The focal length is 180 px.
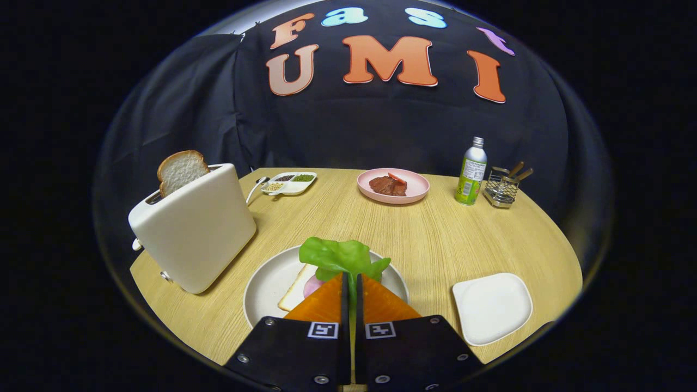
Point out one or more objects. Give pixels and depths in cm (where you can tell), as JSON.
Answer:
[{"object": "round white plate", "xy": [267, 286], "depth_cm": 18.9}, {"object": "wire caddy", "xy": [502, 187]}, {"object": "leafy greens", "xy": [340, 256], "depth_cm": 15.9}, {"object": "cream toaster", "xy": [196, 231]}, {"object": "pink plate", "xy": [416, 189], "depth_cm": 49.0}, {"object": "green bottle", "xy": [472, 171], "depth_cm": 36.1}]

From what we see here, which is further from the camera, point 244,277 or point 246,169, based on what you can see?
point 246,169

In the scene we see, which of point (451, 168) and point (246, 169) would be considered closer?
point (451, 168)

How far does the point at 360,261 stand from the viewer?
0.516 ft

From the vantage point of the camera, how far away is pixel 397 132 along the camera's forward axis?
25.12 inches

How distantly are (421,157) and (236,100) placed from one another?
3.480 feet

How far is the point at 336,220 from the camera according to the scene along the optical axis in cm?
36.5

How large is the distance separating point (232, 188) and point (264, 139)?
79.3 centimetres

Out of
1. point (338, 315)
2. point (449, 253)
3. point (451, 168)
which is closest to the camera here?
point (338, 315)

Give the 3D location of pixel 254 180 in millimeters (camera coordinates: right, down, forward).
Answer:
(-384, -102, 618)

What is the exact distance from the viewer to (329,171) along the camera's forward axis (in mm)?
667

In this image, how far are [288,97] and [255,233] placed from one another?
73.9 centimetres

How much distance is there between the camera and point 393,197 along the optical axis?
403mm

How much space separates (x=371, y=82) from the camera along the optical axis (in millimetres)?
543

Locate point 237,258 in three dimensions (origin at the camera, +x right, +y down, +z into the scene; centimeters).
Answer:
(-20.5, 11.2, 25.4)

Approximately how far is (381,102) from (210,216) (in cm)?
68.9

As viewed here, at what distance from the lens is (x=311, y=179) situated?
541mm

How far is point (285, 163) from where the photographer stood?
885 mm
